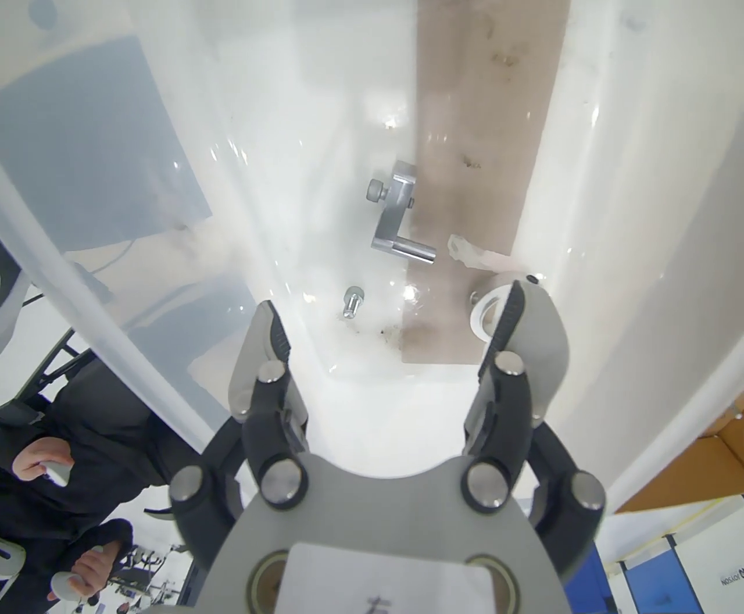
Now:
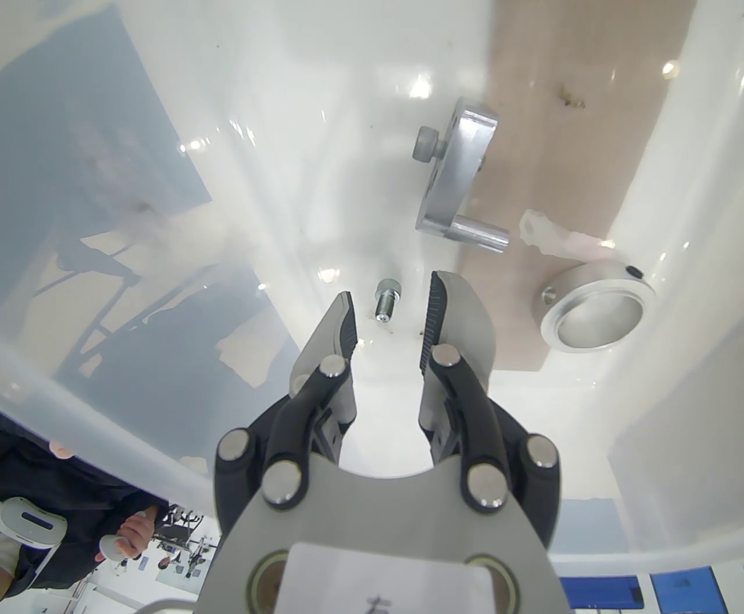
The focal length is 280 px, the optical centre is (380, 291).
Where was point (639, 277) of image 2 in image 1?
[536, 283]
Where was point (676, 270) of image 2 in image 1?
[566, 279]
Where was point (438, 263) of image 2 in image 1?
[392, 273]
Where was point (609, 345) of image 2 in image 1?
hidden
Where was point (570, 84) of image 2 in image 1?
[469, 152]
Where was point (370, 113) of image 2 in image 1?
[338, 166]
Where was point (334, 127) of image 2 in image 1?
[312, 175]
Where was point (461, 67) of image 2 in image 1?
[397, 141]
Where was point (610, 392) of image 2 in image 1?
hidden
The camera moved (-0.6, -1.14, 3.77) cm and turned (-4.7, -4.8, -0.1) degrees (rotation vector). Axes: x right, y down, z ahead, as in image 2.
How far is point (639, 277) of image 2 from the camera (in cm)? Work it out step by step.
Same point in image 1: (536, 283)
Lens distortion: small
Corrected for the turn = (536, 283) rotated by (4.7, 4.8, 0.1) degrees = (569, 259)
Disparity in x = 569 - 639 = -70 px
Pixels from centre = 569 - 380 = 189 px
Depth = (focal length × move right - pixels from centre × move ahead) / disparity = (280 × (-0.6) - 189 × 3.77) / (-70) = (-168 - 712.53) / (-70) = -880.53 / (-70) = 12.6 cm
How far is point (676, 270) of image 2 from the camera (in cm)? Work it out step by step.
Same point in image 1: (566, 279)
Lens distortion: too large to triangulate
Depth ≈ 12.0 cm
